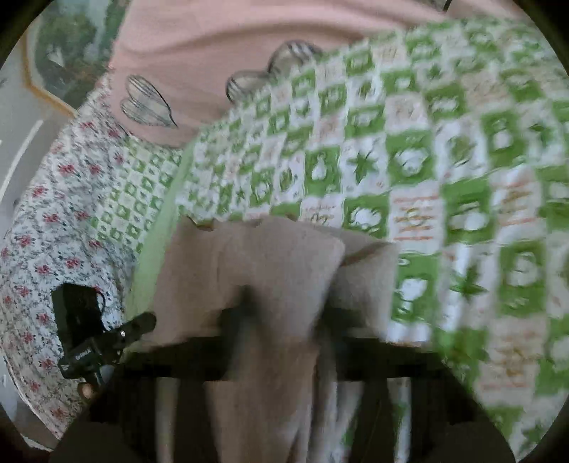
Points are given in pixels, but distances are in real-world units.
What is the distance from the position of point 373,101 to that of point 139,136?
0.714m

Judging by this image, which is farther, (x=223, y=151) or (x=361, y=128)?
(x=223, y=151)

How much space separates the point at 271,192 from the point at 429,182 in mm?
158

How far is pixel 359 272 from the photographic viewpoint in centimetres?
11.7

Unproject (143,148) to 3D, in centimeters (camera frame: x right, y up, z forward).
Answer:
(-44.0, 27.5, 55.7)

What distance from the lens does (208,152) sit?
1.337 ft

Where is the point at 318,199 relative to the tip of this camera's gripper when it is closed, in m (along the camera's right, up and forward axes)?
(0.031, 0.068, 0.061)

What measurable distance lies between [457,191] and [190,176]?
46.0 cm

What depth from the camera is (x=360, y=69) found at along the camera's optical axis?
7.39 inches

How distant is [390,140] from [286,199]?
0.114 metres

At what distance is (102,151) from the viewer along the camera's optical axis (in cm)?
49.0

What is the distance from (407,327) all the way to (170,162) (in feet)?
2.220

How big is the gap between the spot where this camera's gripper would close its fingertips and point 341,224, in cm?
7.6

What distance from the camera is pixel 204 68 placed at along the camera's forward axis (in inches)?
11.42

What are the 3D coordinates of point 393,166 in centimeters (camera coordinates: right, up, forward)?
(8.6, 5.2, 14.8)

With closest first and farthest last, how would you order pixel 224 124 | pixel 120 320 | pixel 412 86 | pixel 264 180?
pixel 412 86, pixel 264 180, pixel 224 124, pixel 120 320

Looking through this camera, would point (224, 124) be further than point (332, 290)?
Yes

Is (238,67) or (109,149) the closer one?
(238,67)

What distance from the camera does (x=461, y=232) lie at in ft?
0.353

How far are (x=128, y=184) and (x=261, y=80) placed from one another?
50.3 centimetres

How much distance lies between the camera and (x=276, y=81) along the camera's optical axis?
0.286m

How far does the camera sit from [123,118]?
477mm

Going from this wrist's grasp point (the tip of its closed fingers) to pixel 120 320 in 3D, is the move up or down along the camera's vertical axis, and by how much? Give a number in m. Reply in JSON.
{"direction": "down", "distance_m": 0.215}

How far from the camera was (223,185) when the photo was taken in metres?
0.318

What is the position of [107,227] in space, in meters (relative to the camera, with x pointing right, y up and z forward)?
(-0.539, 0.023, 0.523)

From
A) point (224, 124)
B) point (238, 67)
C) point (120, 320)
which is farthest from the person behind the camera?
point (120, 320)

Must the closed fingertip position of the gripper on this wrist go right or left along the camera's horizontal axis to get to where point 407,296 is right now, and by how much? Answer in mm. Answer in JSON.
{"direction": "right", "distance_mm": 81}
